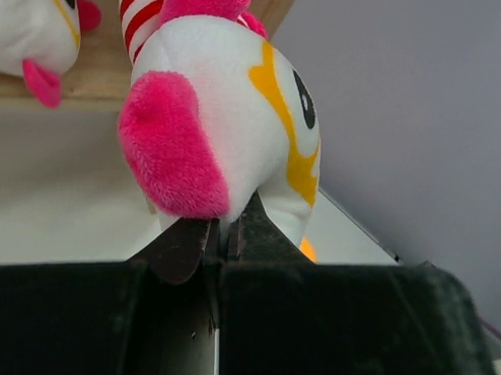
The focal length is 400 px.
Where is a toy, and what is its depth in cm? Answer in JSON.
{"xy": [218, 125], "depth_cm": 10.5}
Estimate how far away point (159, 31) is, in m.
0.126
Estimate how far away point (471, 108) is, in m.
0.591
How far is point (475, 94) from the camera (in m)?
0.581
